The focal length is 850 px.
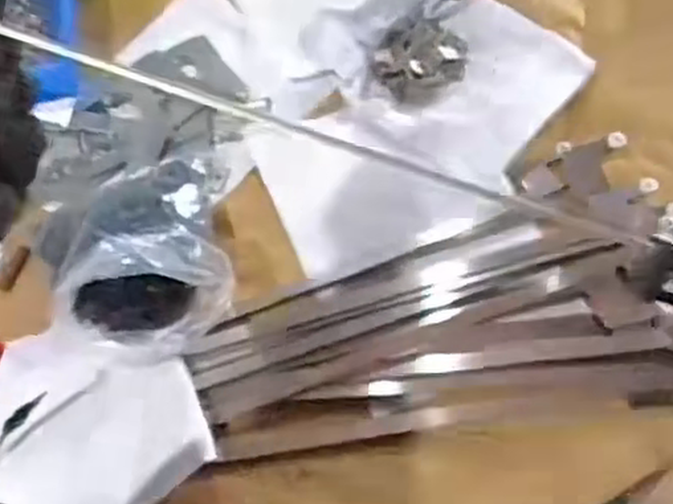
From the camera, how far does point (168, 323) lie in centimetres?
71.6

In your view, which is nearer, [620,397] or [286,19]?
[620,397]

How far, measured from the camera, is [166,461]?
679 mm

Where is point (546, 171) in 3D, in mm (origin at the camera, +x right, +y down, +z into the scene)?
(194, -75, 796)

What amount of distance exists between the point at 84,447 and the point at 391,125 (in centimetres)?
39.8

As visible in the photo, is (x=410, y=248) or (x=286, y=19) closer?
(x=410, y=248)

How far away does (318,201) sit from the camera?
2.484 ft

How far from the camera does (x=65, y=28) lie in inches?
34.70

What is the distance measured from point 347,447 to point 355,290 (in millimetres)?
138

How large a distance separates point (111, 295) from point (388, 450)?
0.263 m

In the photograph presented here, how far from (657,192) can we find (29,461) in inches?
22.91

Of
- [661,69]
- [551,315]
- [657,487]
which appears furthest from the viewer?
[661,69]

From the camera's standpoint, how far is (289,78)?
878mm

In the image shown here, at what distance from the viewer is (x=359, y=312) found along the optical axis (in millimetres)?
747

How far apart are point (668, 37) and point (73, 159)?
60.0 centimetres

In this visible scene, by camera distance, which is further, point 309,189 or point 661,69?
point 661,69

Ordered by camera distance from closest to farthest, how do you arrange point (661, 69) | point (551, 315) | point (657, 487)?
point (657, 487), point (551, 315), point (661, 69)

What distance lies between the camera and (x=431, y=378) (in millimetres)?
717

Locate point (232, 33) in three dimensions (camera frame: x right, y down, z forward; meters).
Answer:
(-0.110, -0.232, 0.897)

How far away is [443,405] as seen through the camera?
0.705 metres

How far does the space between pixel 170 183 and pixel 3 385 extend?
228mm

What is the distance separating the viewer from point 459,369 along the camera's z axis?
0.720 m

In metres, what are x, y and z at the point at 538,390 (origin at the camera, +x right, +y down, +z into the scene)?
(0.162, 0.112, 0.697)
